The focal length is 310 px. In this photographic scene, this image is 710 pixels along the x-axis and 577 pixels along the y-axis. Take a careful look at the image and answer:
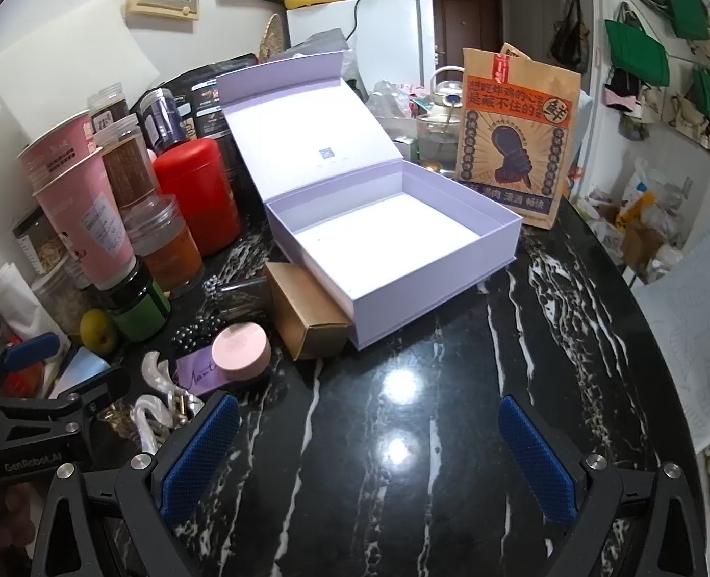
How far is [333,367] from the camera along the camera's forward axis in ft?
0.87

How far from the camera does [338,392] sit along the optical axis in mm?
245

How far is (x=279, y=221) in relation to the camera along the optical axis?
0.35 metres

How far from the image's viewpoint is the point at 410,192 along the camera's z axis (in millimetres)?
468

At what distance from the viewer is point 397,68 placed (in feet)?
2.96

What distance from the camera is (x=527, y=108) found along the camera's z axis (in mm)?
297

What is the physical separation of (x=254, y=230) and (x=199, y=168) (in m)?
0.14

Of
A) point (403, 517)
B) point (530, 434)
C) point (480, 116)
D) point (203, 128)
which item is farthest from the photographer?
point (203, 128)

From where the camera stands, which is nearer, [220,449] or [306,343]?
[220,449]

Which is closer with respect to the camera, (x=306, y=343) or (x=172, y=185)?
(x=306, y=343)

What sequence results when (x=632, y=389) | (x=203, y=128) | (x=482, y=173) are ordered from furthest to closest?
(x=203, y=128)
(x=482, y=173)
(x=632, y=389)

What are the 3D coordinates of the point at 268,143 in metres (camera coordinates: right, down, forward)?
(-0.127, -0.210, 0.409)

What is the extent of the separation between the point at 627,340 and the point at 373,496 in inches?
11.63

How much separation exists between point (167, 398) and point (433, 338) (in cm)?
23.9

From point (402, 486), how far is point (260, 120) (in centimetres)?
49.3

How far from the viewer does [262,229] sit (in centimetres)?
45.1

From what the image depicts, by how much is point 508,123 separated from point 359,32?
2.811ft

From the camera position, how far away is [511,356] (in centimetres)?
25.0

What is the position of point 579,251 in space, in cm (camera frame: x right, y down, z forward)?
(30.5, -5.4, 34.7)

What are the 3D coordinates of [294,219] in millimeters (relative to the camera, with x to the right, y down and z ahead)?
(-83, -94, 416)

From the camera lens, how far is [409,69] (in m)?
0.90

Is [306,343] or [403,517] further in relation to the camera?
[306,343]

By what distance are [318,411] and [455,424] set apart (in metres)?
0.11
